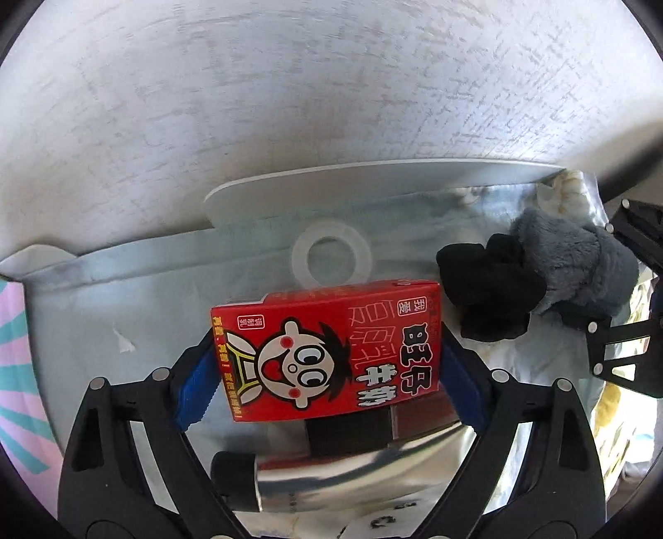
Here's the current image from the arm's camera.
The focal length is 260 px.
Quick one: depth of the spot at (272, 440)?
About 10.7 cm.
Camera-to-spot at (249, 316) range?
It's about 8.2 cm away.
Tell me how far into the scene the spot at (253, 461) sits, measured from the camera.
Somewhere near 9.5 cm.
Range to the spot at (282, 128)?
That's 7.2 cm.
From this vantage point, how far off is the spot at (473, 406)?
The depth is 6.2 cm.
Depth reading at the spot at (215, 247)?
12.9 cm, roughly.
Let me know the depth of the spot at (263, 455).
The spot at (263, 455) sits about 10.3 cm away.
